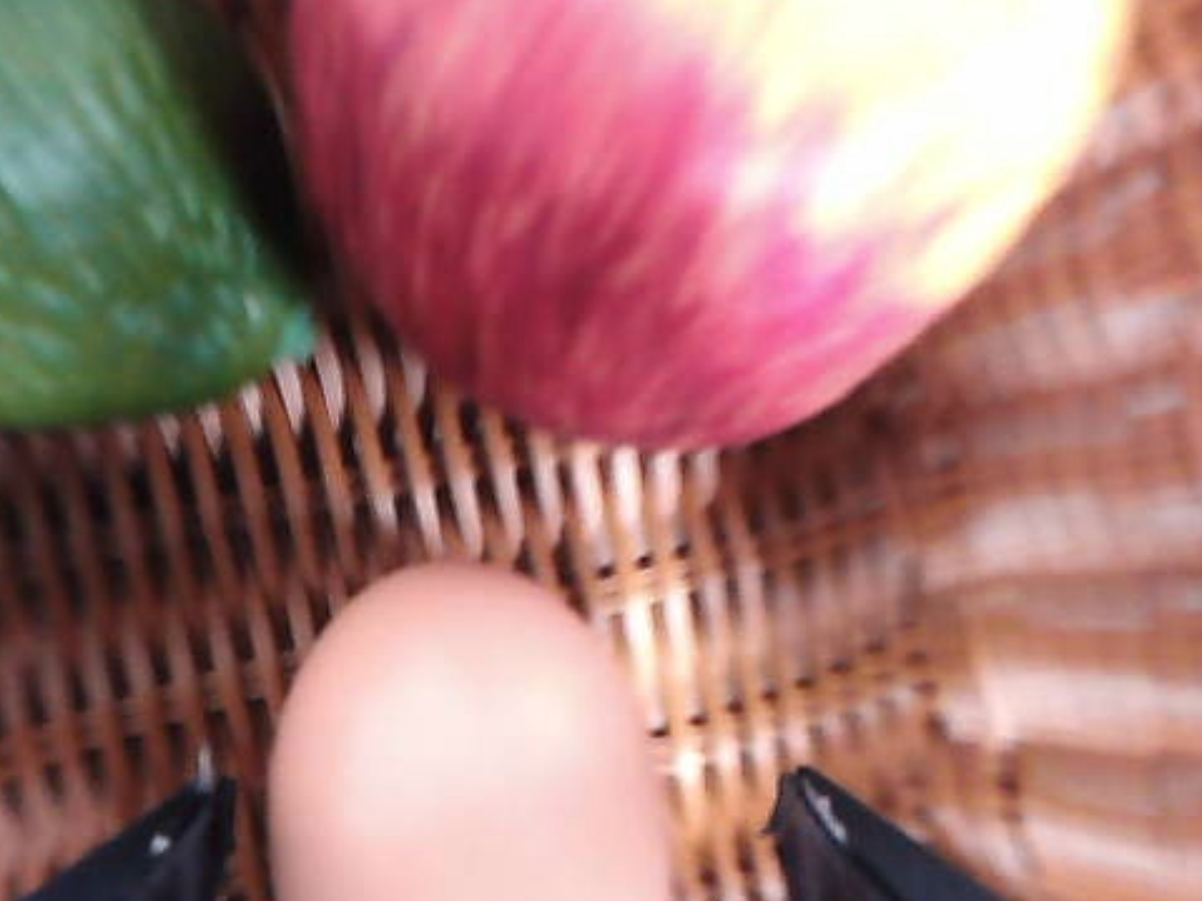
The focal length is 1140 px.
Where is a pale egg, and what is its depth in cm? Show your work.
Position in the image: (473, 849)
Edges: (269, 850), (671, 850)
Size in pixels = 671 − 269 = 402 px
Real size ≈ 4.2 cm
Distance from the camera = focal length × real size / size in pixels = 1140 × 4.2 / 402 = 11.9 cm
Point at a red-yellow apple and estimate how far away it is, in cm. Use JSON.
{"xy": [686, 159], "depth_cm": 7.9}
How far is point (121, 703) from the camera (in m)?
0.146
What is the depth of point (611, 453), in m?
0.151
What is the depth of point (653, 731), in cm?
15.4
